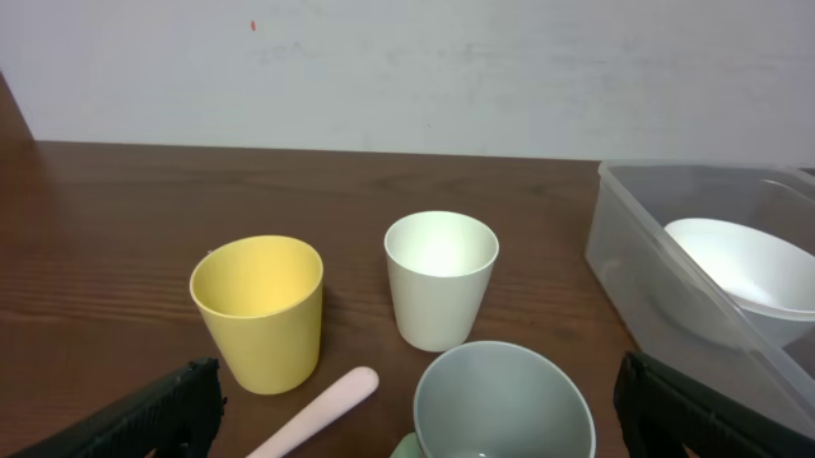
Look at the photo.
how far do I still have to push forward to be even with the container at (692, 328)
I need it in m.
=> 0.127m
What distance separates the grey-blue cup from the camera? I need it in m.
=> 0.219m
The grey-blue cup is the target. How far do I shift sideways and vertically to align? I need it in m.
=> 0.048m right, 0.108m down
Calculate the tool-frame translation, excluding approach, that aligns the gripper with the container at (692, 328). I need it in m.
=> 0.171m right, 0.091m down
